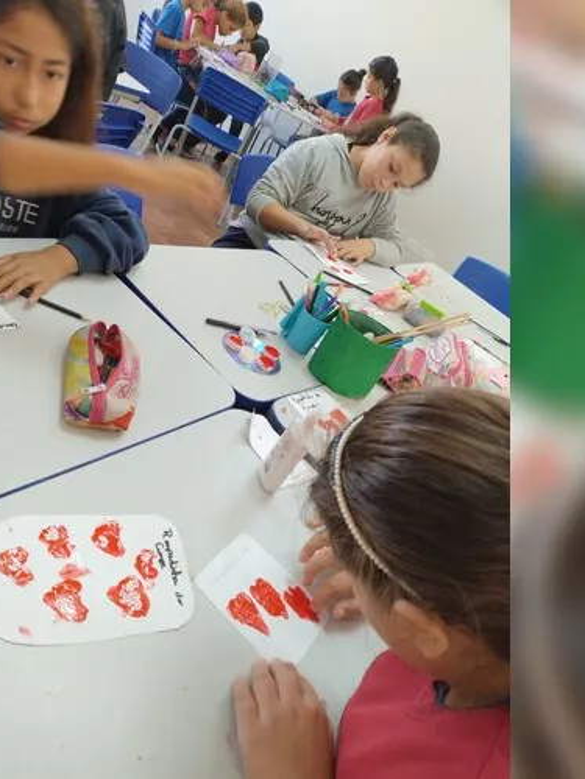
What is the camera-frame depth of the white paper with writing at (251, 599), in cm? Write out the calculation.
Edges: (216, 555), (307, 653)
Real span parallel to the image plane ≈ 15.3 cm
Span in the image = √((307 - 216)² + (653 - 555)²) = 134 px
Focal length ≈ 780 px
Depth = focal length · real span / span in the image = 780 · 15.3 / 134 = 89.1 cm
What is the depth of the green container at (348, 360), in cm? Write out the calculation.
Edges: (376, 320), (329, 390)
Real span parallel to the image plane ≈ 14.0 cm
Span in the image = √((376 - 329)² + (390 - 320)²) = 84 px
Depth = focal length · real span / span in the image = 780 · 14.0 / 84 = 130.0 cm
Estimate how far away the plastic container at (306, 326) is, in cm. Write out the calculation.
Edges: (319, 314), (291, 349)
Real span parallel to the image plane ≈ 8.0 cm
Span in the image = √((319 - 291)² + (349 - 314)²) = 45 px
Depth = focal length · real span / span in the image = 780 · 8.0 / 45 = 138.7 cm
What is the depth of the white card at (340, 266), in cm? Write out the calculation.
Edges: (303, 245), (370, 281)
Real span parallel to the image plane ≈ 19.5 cm
Span in the image = √((370 - 303)² + (281 - 245)²) = 76 px
Depth = focal length · real span / span in the image = 780 · 19.5 / 76 = 200.1 cm
